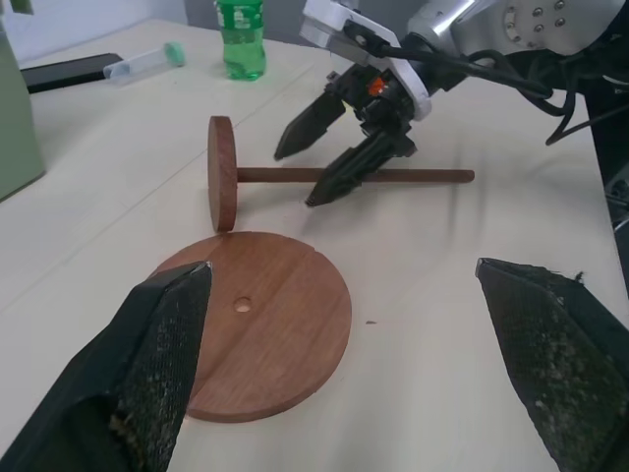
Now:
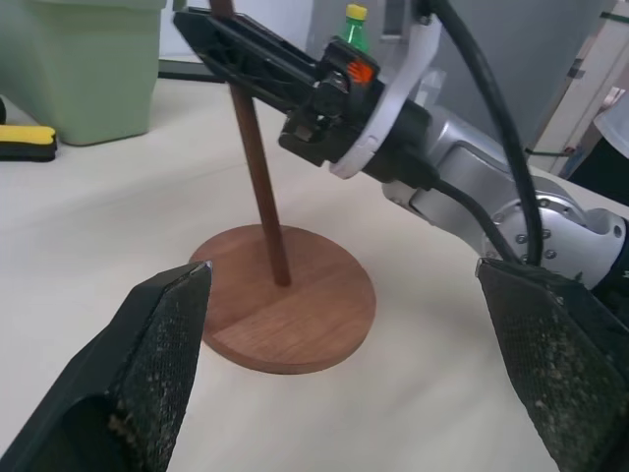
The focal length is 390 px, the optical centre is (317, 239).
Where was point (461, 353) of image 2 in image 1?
[476, 315]
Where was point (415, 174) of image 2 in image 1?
moved
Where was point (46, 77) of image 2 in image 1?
out of view
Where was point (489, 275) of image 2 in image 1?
on the gripper
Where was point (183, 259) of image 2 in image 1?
hidden
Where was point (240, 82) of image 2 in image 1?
moved
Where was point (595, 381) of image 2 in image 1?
on the gripper
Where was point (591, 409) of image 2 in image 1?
on the gripper
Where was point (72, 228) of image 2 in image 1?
[5, 332]
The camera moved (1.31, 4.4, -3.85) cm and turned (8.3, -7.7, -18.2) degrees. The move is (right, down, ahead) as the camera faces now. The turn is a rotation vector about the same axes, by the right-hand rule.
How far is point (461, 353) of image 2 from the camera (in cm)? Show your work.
Same point in image 1: (476, 315)
Lens distortion: small
Corrected for the turn = (476, 315) rotated by (-8.3, 7.7, 18.2) degrees = (504, 443)
Disparity in y = 443 - 353 = 90 px
Pixels from centre = 443 - 239 = 204 px
Depth = (focal length * move down - pixels from centre * move ahead) / disparity = (390 * 4.4 - 204 * (-3.85)) / 90 = (1716 - (-785.4)) / 90 = 2501.4 / 90 = 27.8 cm
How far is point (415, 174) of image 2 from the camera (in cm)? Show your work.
Same point in image 1: it moved, so can't triangulate
Depth by eye ≈ 19.7 cm
